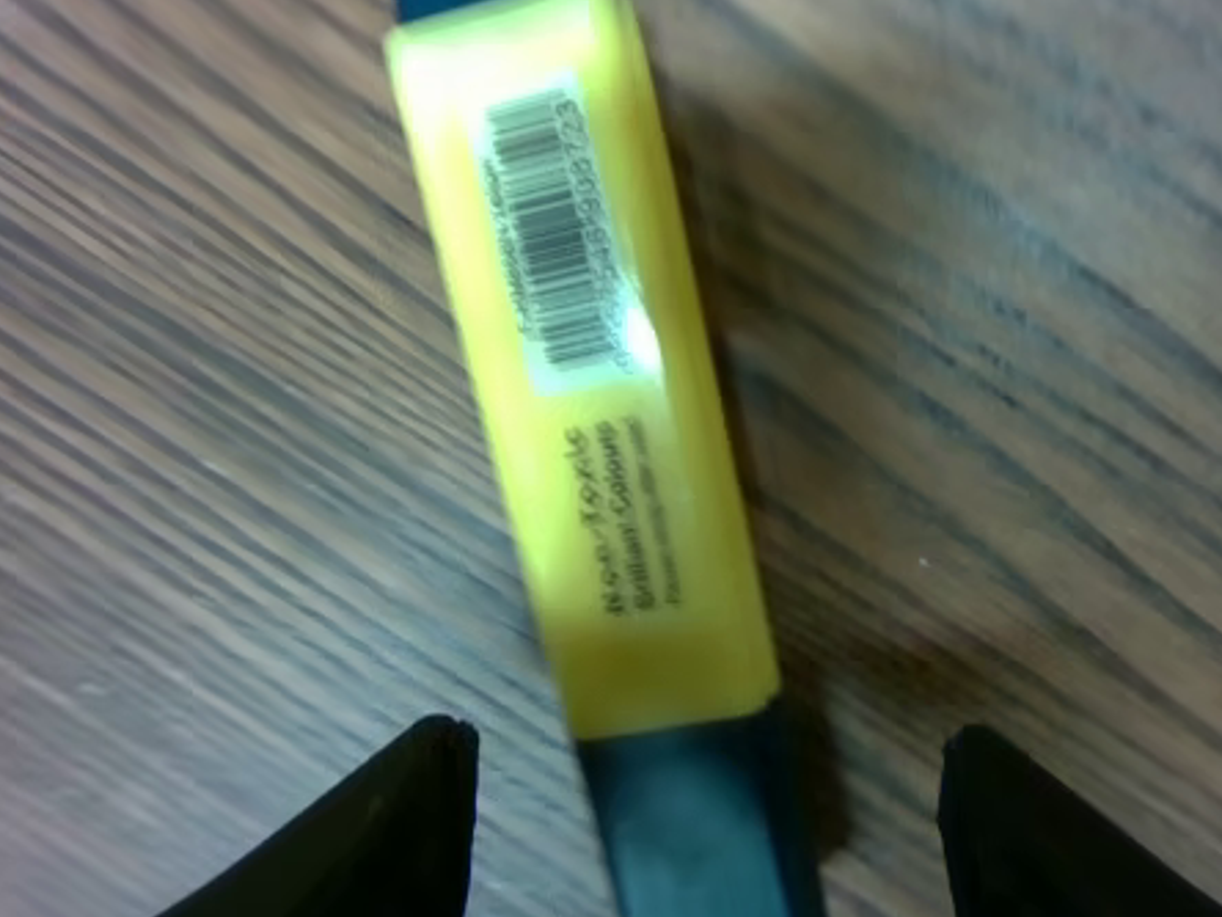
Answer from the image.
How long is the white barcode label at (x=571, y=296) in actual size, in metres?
About 0.028 m
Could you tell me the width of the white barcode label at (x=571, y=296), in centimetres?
About 1.1 cm
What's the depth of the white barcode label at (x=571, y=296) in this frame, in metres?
About 0.087 m
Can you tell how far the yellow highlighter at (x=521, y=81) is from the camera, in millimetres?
About 85 mm
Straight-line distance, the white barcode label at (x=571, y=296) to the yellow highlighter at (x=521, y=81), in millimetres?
About 21 mm
